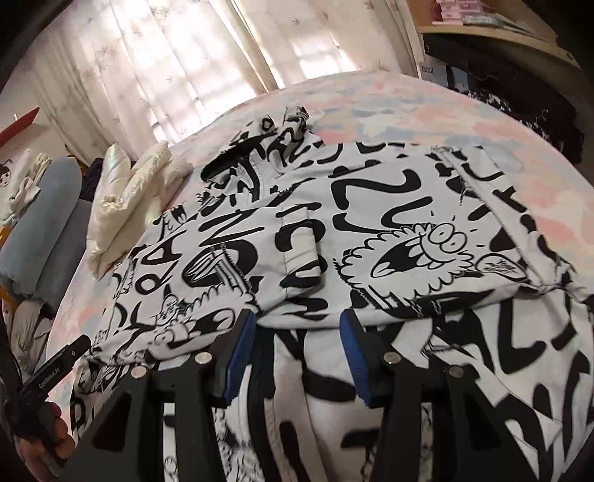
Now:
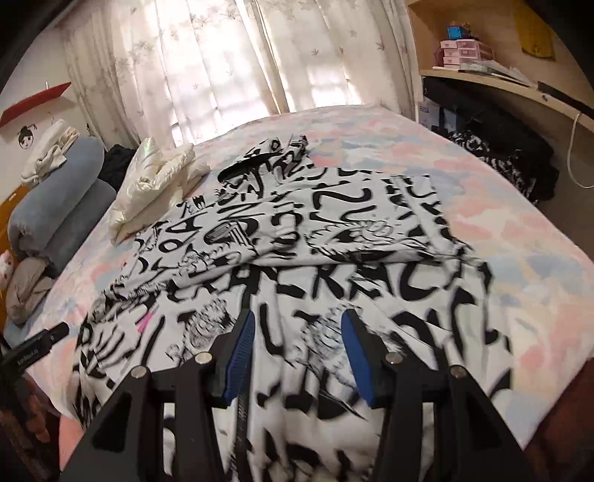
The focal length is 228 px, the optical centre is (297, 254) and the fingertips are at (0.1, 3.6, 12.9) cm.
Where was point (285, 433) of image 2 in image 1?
out of view
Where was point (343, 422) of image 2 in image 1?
out of view
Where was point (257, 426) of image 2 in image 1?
out of view
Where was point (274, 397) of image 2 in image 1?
out of view
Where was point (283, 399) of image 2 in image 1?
out of view
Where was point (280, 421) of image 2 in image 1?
out of view
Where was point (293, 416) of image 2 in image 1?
out of view
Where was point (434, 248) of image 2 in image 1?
[537, 275]
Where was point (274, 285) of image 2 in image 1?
[300, 373]
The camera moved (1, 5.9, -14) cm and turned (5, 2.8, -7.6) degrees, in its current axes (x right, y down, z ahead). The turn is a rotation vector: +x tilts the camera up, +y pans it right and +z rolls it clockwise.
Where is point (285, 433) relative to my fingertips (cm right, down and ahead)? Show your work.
Match in image 1: out of view, so can't triangulate
Depth by eye ~ 13.6 cm
Right of the camera ~ -0.9 cm
Down from the camera ~ 13.9 cm
Offset = (right, down, depth) - fingertips = (-0.9, 13.9, 13.6) - (0.1, 3.6, 12.9) = (-1.0, 10.3, 0.7) cm
Would the fingertips close on that exact spot? no
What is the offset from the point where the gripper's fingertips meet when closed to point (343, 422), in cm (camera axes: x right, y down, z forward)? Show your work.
Match in image 1: out of view, so can't triangulate
Depth by eye ~ 13.8 cm
Right of the camera ~ 3.6 cm
Down from the camera ~ 12.9 cm
Offset = (right, down, depth) - fingertips = (3.6, 12.9, 13.8) - (0.1, 3.6, 12.9) = (3.5, 9.3, 0.9) cm
Would the fingertips close on that exact spot? no
